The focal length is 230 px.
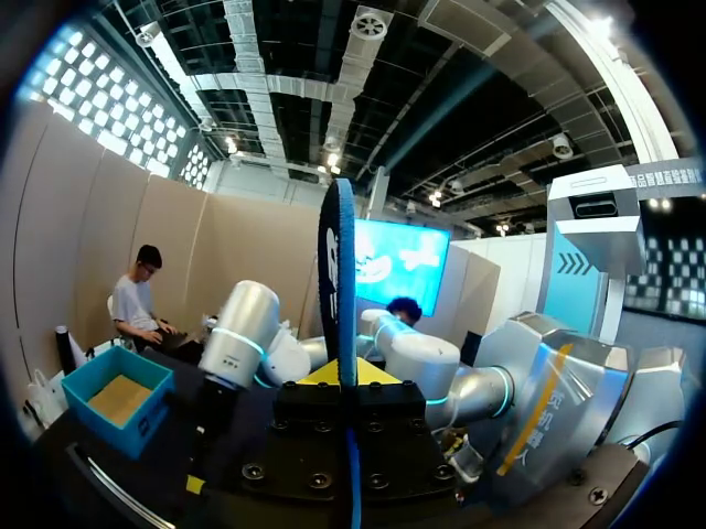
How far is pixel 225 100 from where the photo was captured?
4.04 m

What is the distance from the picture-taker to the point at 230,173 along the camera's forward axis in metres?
7.17

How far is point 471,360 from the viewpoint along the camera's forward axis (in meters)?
2.23

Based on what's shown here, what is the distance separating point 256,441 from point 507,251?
3371mm

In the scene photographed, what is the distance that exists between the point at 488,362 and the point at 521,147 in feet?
16.57

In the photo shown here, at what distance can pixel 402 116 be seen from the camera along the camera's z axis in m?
4.28

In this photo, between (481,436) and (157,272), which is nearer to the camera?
(481,436)

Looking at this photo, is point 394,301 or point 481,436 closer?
point 481,436

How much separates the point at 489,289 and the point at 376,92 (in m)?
4.40

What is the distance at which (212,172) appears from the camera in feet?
22.80

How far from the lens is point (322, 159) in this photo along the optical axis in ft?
21.86

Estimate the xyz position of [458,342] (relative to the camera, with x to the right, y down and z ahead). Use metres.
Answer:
(1.250, 0.847, 2.432)

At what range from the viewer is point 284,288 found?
7.653ft

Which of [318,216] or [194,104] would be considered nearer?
[318,216]

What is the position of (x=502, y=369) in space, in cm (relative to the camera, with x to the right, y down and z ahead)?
(33.5, 22.2, 40.3)

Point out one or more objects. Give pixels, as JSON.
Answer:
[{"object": "insole", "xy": [337, 266]}]

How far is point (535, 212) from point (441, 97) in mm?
4420

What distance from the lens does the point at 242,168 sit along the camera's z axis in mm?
7258
